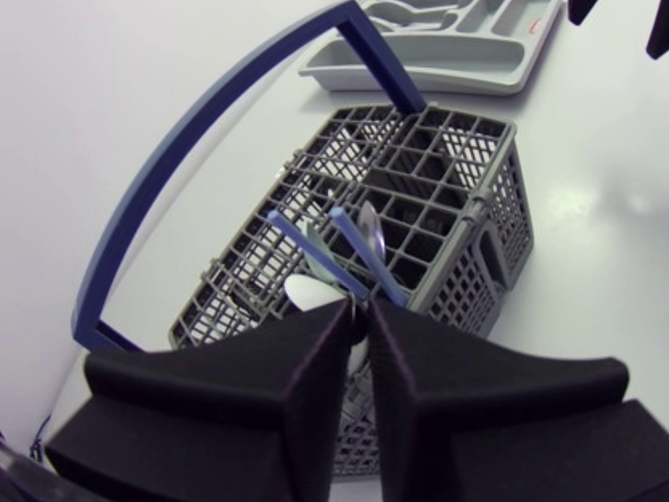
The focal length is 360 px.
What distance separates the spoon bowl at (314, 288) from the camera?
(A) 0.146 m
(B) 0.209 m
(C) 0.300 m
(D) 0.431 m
A
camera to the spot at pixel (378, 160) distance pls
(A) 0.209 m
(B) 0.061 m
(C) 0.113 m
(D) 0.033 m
A
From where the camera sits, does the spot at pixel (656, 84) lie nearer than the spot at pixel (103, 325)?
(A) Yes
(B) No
B
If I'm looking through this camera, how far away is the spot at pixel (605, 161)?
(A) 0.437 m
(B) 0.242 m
B
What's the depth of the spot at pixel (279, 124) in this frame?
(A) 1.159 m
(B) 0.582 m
B
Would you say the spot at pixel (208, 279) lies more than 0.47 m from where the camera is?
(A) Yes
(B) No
B
